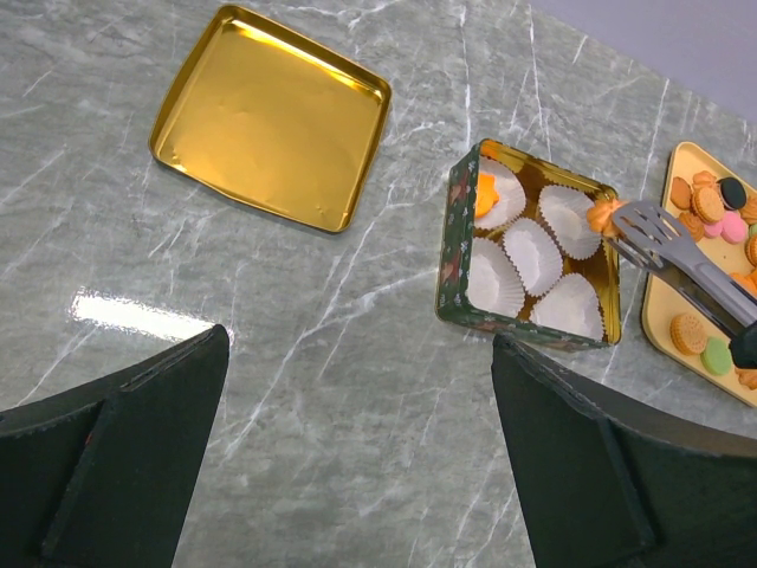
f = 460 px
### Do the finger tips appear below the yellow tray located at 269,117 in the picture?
Yes.

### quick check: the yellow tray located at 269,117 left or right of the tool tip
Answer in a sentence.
In the photo, the yellow tray located at 269,117 is found to the left of the gripper.

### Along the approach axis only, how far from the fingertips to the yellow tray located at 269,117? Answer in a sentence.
Only counting the approach direction, the yellow tray located at 269,117 is forward of the fingertip plane by 30.0 centimetres.

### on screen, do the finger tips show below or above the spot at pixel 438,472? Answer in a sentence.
In the picture, the finger tips are above the spot at pixel 438,472.

